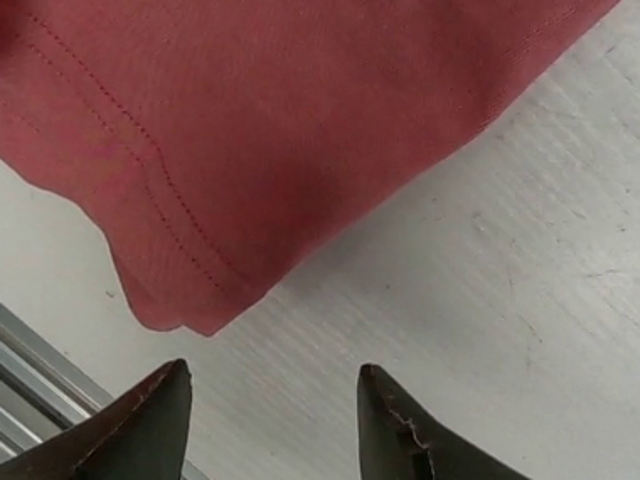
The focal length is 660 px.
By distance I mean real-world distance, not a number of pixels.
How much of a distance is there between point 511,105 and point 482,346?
6.2 cm

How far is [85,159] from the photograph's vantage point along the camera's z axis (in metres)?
0.174

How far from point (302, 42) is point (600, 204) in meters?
0.075

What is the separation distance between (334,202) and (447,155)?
0.028 m

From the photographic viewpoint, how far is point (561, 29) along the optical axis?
134mm

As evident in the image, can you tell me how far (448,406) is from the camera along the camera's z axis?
0.182 meters

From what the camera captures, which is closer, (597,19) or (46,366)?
(597,19)

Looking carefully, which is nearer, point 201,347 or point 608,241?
point 608,241

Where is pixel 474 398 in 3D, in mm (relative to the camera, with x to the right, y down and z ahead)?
(42, 43, 179)

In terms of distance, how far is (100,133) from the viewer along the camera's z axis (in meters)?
0.170

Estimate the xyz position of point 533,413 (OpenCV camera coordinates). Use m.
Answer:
(0.057, 0.047, 0.175)

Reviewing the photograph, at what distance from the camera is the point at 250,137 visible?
6.26 inches

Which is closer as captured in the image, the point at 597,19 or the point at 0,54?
the point at 597,19

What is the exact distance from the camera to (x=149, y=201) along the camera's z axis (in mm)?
168

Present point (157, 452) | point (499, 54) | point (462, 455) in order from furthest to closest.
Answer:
point (499, 54) > point (157, 452) > point (462, 455)

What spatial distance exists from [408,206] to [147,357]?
0.101m

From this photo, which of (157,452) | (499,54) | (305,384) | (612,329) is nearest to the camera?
(157,452)

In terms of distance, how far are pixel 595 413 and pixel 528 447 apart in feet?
0.069

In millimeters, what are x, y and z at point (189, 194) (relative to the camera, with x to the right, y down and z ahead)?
(-32, -11, 165)

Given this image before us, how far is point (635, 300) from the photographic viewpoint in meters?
0.155

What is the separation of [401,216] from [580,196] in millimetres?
41

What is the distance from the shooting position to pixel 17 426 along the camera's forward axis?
0.248 metres

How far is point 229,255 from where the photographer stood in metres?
0.164
